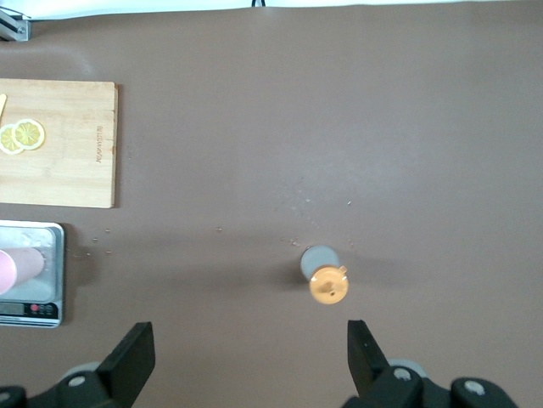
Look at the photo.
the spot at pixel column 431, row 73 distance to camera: 603 mm
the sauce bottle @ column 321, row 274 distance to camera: 472 mm
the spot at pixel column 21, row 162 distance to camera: 630 mm
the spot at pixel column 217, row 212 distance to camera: 632 mm
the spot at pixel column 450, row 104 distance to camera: 603 mm
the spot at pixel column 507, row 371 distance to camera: 611 mm
